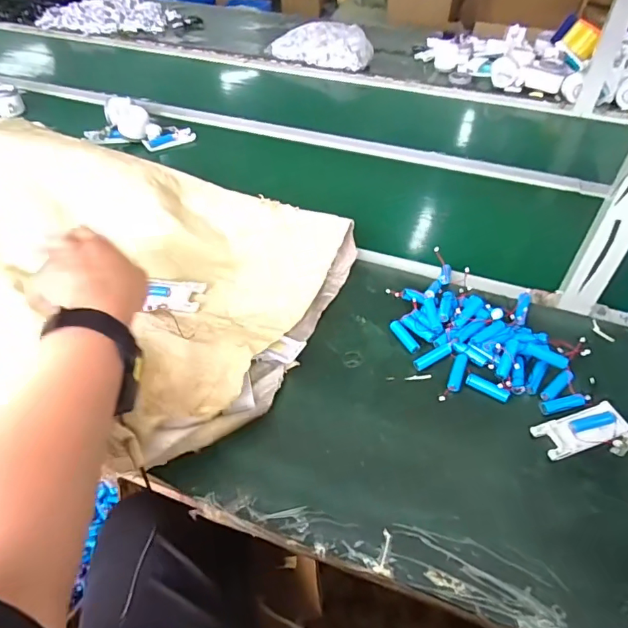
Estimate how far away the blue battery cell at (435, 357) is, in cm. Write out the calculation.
Opposite edges: (414, 367), (452, 344)
Actual span ≈ 5.5 cm
Apparent span = √((452 − 414)² + (367 − 344)²) = 44 px
Focal length ≈ 480 px
Distance from the camera = focal length × actual span / apparent span = 480 × 5.5 / 44 = 60.0 cm
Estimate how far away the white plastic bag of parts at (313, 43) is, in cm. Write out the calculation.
Opposite edges: (271, 42), (373, 55)
Actual span ≈ 27.7 cm
Apparent span = √((373 − 271)² + (55 − 42)²) = 103 px
Distance from the camera = focal length × actual span / apparent span = 480 × 27.7 / 103 = 129.1 cm
